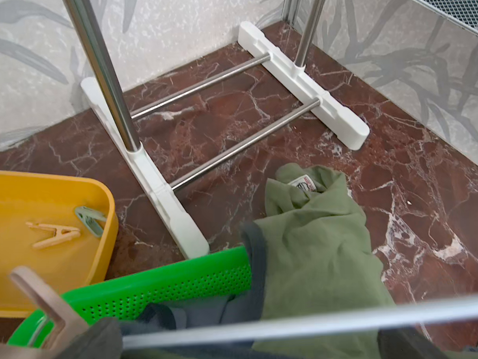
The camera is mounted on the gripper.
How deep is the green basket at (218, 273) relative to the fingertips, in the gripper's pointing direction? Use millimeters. About 168 millimeters.
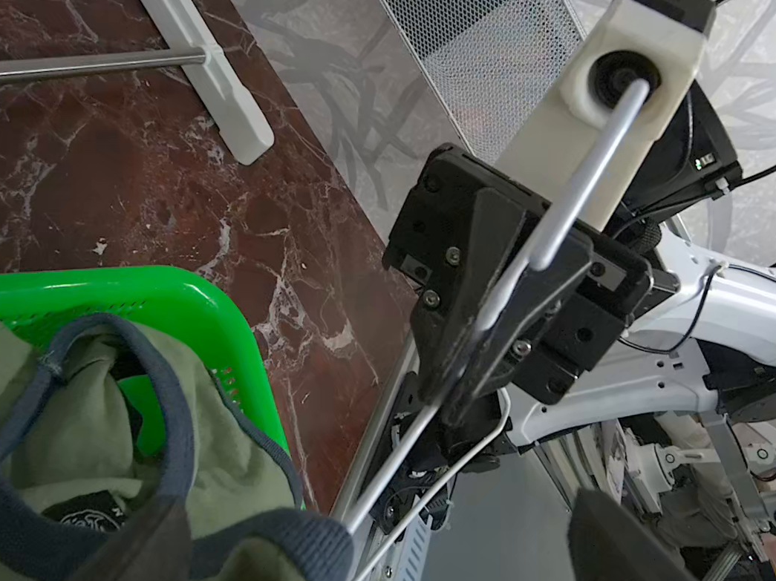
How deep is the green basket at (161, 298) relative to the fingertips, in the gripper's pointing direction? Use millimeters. About 213 millimeters.
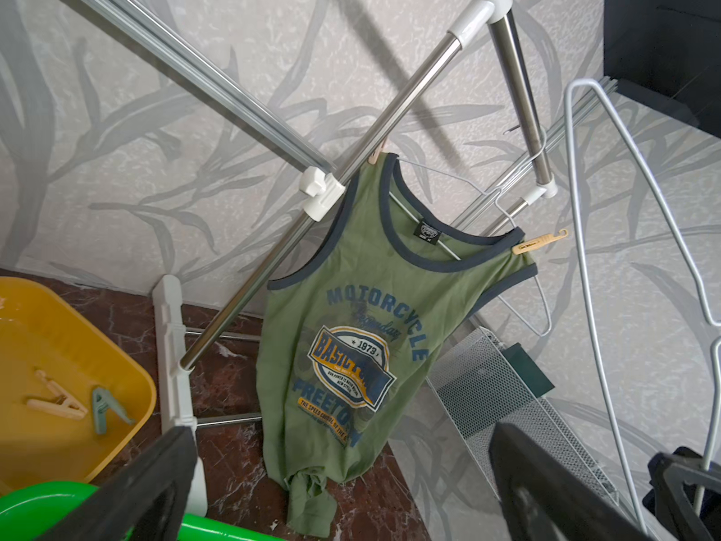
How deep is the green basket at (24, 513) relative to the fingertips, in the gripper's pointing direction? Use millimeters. About 76 millimeters.
